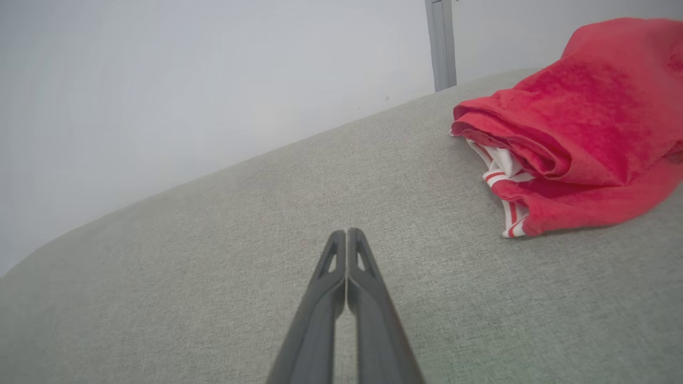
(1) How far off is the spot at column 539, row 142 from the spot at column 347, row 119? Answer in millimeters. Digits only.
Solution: 464
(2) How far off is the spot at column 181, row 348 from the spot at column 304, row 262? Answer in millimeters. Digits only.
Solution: 116
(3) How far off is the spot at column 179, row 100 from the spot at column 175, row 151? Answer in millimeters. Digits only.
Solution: 122
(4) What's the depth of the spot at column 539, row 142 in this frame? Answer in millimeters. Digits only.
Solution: 177
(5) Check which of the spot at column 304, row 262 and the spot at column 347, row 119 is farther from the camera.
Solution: spot at column 347, row 119
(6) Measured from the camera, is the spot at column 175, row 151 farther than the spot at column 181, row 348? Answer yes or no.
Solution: yes
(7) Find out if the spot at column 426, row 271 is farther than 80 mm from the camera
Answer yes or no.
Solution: yes
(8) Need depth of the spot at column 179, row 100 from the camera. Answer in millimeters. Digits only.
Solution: 535
